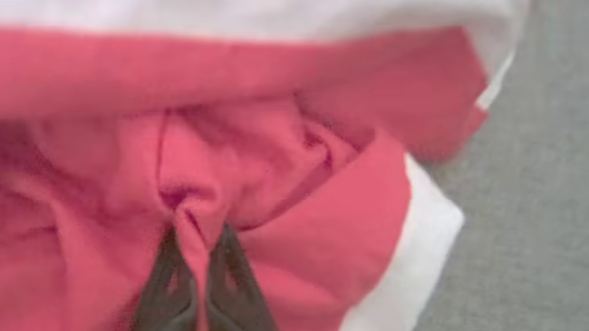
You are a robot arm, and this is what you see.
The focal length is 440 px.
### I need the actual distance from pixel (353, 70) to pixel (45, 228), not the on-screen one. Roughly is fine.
Measured in 3D, the distance from pixel (353, 70) to pixel (45, 228) is 9cm.

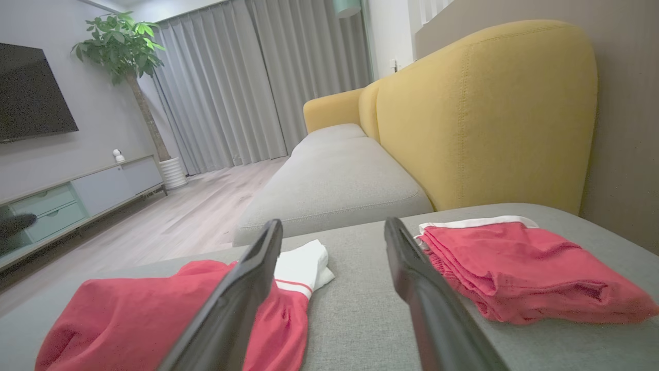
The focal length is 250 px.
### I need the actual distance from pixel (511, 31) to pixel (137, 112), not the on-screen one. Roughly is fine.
Measured in 3D, the distance from pixel (511, 31) to pixel (137, 112) is 393cm.

